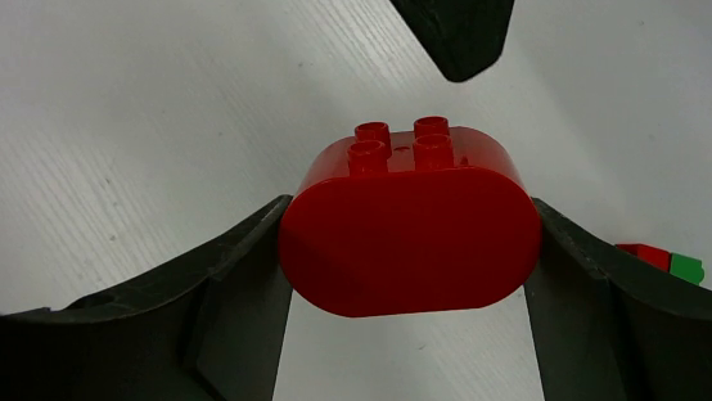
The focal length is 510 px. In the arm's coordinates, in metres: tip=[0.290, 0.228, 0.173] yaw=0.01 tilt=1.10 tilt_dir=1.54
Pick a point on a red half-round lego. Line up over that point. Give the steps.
Red half-round lego: pixel (418, 221)
Spot straight below the gripper: (407, 207)
Gap right in the picture: about 0.000 m
Gap up in the picture: about -0.007 m
Picture right, in the arm's axes = (cos(yaw), sin(yaw)) = (cos(0.01), sin(0.01)) = (1.000, 0.010)
Picture up, in the arm's axes = (-sin(yaw), cos(yaw)) = (-0.010, 1.000)
Move = gap right * picture right + gap up * picture up = 0.000 * (1.000, 0.010) + (-0.007) * (-0.010, 1.000) = (0.000, -0.007) m
Target = tip + move = (0.290, 0.228) + (0.000, -0.007) = (0.290, 0.221) m
Length of the move = sqrt(0.000^2 + (-0.007)^2) = 0.007 m
Lined up before moving (within 0.02 m)? 0.007 < 0.02, so yes
